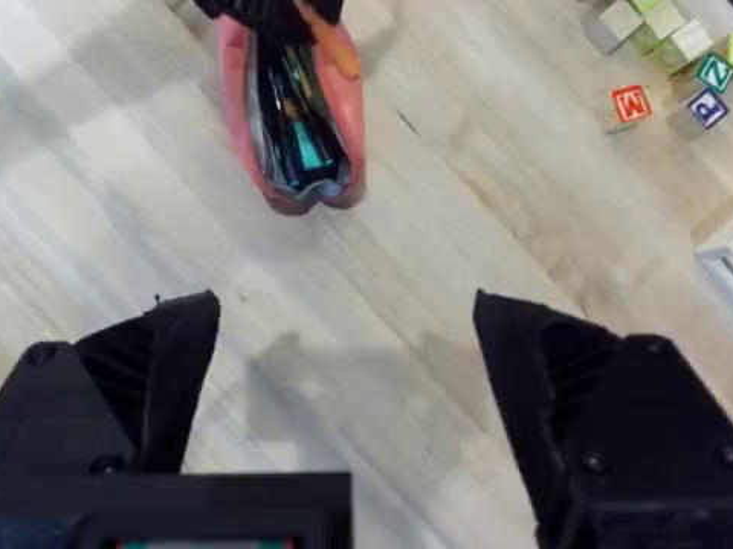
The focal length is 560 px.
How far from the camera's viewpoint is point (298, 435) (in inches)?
18.28

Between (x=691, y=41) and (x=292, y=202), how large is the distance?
376 millimetres

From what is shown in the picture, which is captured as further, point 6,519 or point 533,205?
point 533,205

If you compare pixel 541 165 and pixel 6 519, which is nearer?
pixel 6 519

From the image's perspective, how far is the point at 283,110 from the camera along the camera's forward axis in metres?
0.444

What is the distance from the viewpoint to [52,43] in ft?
1.528

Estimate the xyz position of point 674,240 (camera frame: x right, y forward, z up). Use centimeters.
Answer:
(27.6, 51.4, 3.1)

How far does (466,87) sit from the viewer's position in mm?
504

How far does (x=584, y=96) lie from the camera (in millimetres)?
515

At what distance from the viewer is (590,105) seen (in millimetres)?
515

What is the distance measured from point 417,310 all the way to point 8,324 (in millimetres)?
339

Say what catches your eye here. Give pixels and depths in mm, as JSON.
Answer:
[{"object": "bag", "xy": [290, 113], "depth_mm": 448}]

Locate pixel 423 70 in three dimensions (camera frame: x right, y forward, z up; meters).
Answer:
(0.051, 0.500, 0.183)

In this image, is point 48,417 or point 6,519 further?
point 48,417

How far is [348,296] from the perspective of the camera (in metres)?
0.478

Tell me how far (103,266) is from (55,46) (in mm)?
195

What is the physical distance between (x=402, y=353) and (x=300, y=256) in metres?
0.120

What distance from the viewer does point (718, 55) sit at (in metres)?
0.499
